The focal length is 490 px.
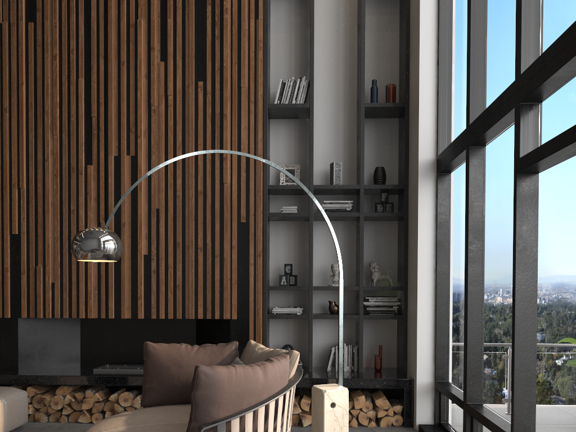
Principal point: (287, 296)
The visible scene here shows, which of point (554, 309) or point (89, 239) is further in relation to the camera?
point (554, 309)

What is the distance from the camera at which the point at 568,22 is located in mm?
2450

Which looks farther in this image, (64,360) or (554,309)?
(554,309)

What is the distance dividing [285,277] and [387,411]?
5.53ft

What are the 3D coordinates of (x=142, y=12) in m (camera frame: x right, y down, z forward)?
(-1.43, -2.78, 4.83)

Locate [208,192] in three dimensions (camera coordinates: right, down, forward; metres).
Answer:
(-0.78, -1.02, 4.84)

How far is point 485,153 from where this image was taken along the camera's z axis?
3571mm

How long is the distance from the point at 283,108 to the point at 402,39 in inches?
56.8

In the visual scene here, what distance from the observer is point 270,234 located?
17.5 ft

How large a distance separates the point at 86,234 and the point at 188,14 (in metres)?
2.91

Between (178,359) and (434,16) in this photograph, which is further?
(434,16)

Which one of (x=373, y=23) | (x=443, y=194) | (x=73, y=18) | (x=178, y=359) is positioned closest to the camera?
(x=178, y=359)

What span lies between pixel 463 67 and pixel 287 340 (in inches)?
120

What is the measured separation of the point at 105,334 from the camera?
17.6 ft

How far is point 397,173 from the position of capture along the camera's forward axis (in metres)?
5.27

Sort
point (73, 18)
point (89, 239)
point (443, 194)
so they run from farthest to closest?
point (73, 18)
point (443, 194)
point (89, 239)

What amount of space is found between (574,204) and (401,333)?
19.8m

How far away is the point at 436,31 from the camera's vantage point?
4486 mm

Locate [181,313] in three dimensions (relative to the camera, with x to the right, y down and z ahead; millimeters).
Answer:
(-1052, 173, 4885)

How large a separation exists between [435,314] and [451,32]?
2538mm

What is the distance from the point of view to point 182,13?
15.9 ft

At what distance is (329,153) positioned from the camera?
5288 millimetres

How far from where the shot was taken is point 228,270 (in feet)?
15.9
